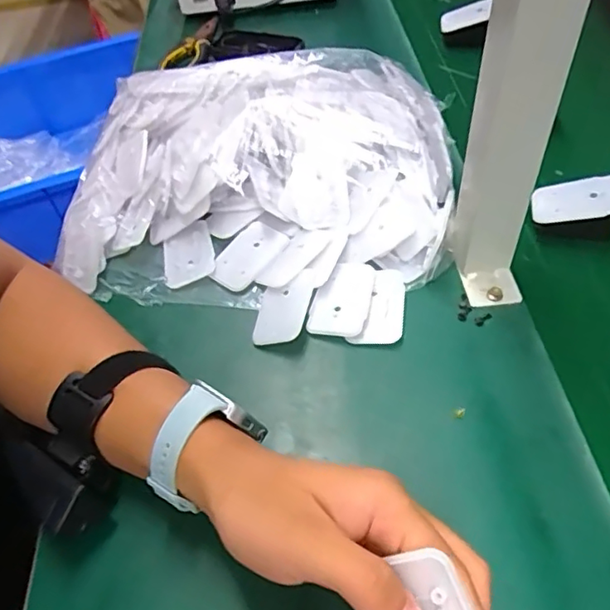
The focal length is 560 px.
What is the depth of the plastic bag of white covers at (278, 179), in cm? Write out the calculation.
Opposite edges: (68, 207), (454, 207)
Physical size ≈ 34.6 cm
Apparent size = 454 − 68 = 386 px
Depth = focal length × physical size ÷ apparent size = 560 × 34.6 ÷ 386 = 50.2 cm
